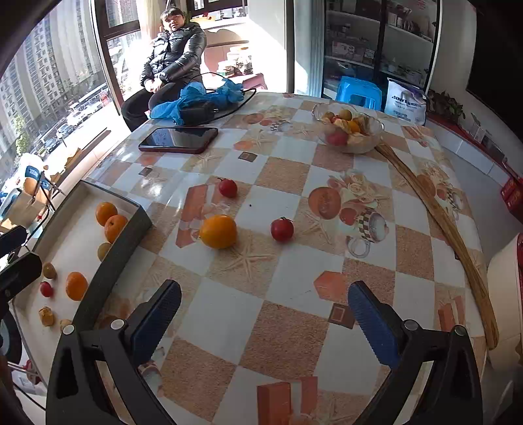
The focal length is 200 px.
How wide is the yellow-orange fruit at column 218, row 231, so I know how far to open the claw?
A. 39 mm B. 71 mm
A. 39 mm
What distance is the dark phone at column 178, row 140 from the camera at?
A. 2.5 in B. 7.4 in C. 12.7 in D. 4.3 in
C. 12.7 in
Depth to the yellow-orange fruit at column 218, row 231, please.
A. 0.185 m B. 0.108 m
A. 0.185 m
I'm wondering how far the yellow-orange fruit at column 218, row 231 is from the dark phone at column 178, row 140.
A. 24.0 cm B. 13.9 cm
A. 24.0 cm
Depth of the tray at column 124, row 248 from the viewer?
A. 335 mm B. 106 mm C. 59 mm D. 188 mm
D. 188 mm
